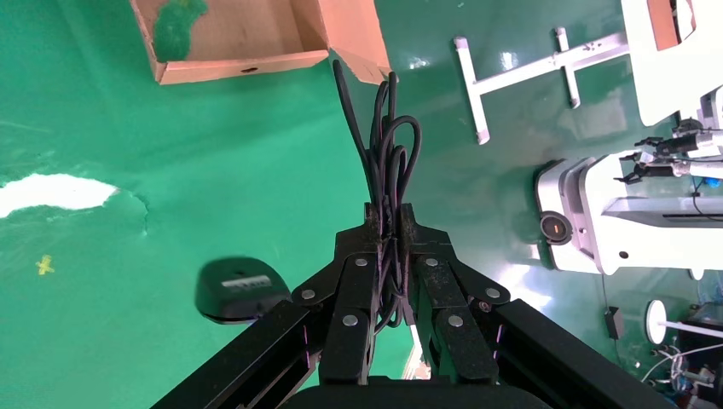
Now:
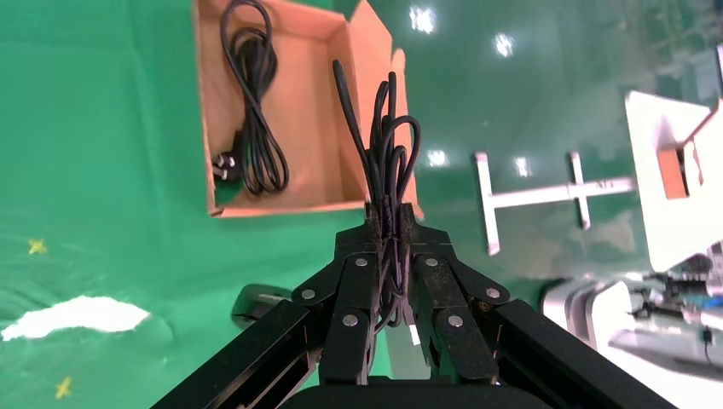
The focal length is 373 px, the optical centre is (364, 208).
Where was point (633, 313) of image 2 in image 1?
[624, 179]
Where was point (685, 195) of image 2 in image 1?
[677, 42]
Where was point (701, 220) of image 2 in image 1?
[692, 69]
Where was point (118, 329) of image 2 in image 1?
[86, 206]
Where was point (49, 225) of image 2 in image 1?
out of view
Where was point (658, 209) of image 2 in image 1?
[648, 62]
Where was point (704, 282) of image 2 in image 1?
[694, 137]
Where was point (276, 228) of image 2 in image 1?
[235, 93]
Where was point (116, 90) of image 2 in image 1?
out of view
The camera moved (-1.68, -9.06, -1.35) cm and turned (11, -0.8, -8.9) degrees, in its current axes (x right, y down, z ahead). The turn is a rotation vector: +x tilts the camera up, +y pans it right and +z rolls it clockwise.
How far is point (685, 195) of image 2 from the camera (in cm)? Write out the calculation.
Match in image 1: (677, 42)
Lens distortion: small
Without the rotation = (677, 42) rotated by (-11, 0.8, 8.9) degrees = (685, 168)
Parallax in y = 168 - 195 = -27 px
Pixels from centre = 168 - 208 = -40 px
Depth = (focal length * move down - pixels from centre * move ahead) / parallax = (373 * (-9.06) - (-40) * (-1.35)) / (-27) = (-3379.38 - 54) / (-27) = -3433.38 / (-27) = 127.2 cm
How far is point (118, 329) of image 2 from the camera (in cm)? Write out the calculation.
Match in image 1: (86, 206)
Lens distortion: small
Without the rotation = (86, 206) rotated by (-11, 0.8, 8.9) degrees = (90, 235)
Parallax in y = 235 - 329 = -94 px
Pixels from centre = 235 - 208 = 27 px
Depth = (focal length * move down - pixels from centre * move ahead) / parallax = (373 * (-9.06) - 27 * (-1.35)) / (-94) = (-3379.38 - (-36.45)) / (-94) = -3342.93 / (-94) = 35.6 cm
